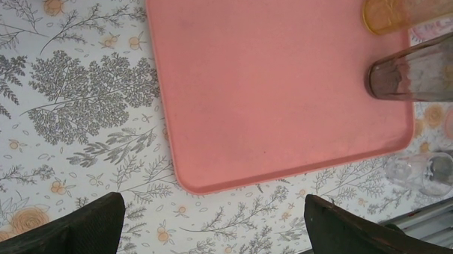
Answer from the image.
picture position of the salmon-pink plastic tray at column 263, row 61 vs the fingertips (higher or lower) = higher
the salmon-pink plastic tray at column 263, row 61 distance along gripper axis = 27 cm
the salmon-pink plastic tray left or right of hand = right
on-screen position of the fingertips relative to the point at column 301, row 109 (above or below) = below
